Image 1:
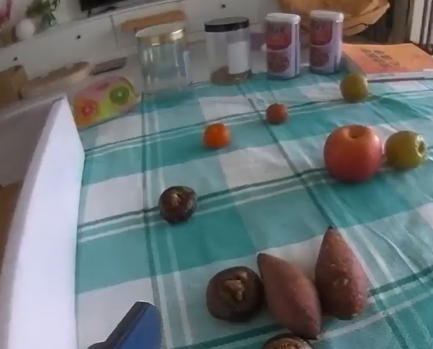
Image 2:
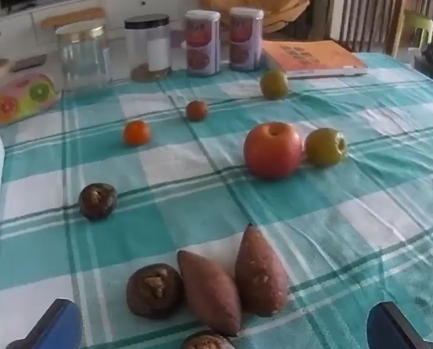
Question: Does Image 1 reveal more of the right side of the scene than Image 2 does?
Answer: No

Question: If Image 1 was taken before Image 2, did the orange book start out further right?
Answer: Yes

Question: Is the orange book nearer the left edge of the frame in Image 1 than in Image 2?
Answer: No

